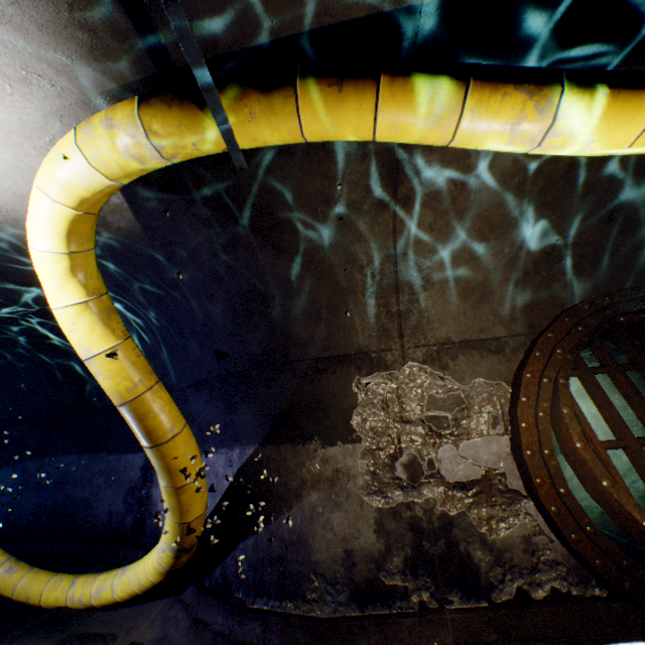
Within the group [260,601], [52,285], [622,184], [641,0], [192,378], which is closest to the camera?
[641,0]

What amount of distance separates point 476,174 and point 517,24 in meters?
1.15

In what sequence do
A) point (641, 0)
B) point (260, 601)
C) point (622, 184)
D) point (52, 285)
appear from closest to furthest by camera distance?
point (641, 0) → point (52, 285) → point (622, 184) → point (260, 601)

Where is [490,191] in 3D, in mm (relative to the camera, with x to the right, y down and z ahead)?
(1617, -1258, 3107)

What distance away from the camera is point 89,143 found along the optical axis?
215 centimetres

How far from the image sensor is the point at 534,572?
3098mm

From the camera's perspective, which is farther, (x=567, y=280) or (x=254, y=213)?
(x=567, y=280)

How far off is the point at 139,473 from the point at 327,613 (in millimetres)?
4518

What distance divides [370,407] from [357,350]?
65cm

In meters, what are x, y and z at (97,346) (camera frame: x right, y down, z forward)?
(-1.92, 0.20, 2.75)

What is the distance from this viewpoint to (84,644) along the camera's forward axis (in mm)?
3934

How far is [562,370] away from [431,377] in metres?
1.25

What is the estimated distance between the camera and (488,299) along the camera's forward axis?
140 inches

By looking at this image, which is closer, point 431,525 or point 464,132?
point 464,132

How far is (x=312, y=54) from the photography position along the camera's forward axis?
200cm

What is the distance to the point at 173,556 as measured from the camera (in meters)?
3.62

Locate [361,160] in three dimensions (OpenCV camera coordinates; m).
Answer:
(0.34, -1.43, 2.85)

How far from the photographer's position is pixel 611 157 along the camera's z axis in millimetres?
2943

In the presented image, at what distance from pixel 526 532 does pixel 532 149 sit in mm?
3440

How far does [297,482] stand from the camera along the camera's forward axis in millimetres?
3525

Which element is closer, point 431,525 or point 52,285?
point 52,285

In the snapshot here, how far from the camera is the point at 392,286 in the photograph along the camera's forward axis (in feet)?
11.7

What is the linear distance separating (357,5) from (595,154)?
65.9 inches
